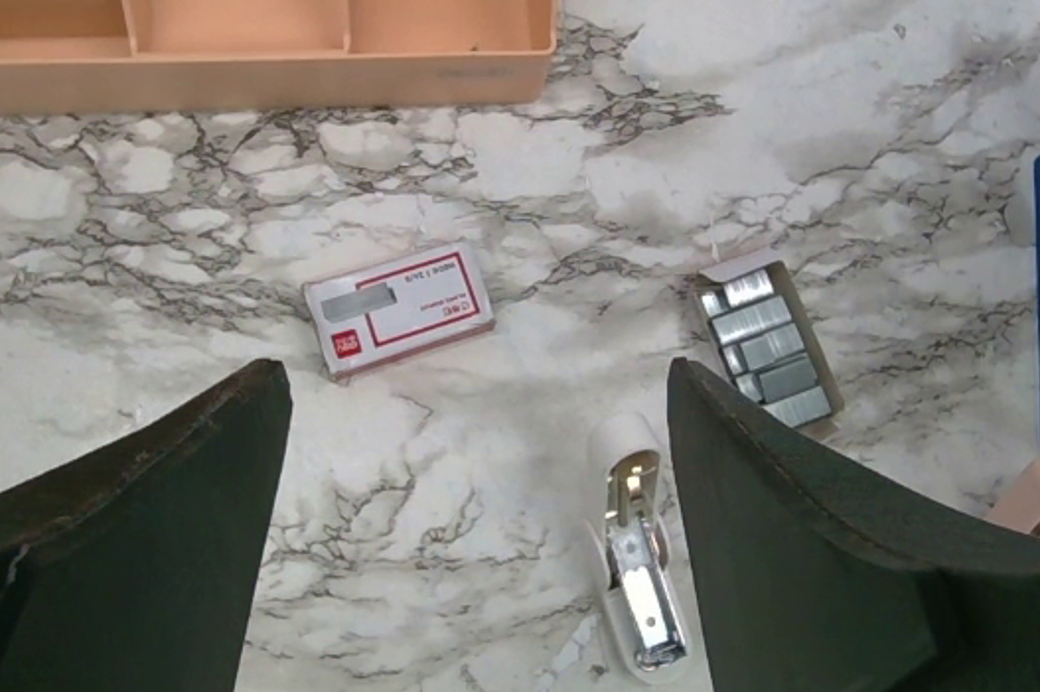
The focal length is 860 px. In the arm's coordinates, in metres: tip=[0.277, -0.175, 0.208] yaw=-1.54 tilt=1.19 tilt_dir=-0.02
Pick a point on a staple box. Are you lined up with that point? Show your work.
Staple box: at (399, 310)
Where the gripper would land if lowered vertically: (428, 474)
Error right in the picture ≈ -0.013 m
Error up in the picture ≈ 0.061 m
Picture right, in the arm's axes = (cos(yaw), sin(yaw)) = (cos(-1.54), sin(-1.54)) = (0.031, -1.000)
Picture up, in the arm's axes = (-sin(yaw), cos(yaw)) = (1.000, 0.031)
Move = error right × picture right + error up × picture up = -0.013 × (0.031, -1.000) + 0.061 × (1.000, 0.031) = (0.061, 0.015) m
Goal = tip + move = (0.277, -0.175) + (0.061, 0.015) = (0.338, -0.160) m
Length of the move = √(0.061² + 0.015²) = 0.063 m
Lined up (within 0.02 m)? 0.063 ≥ 0.02, so no
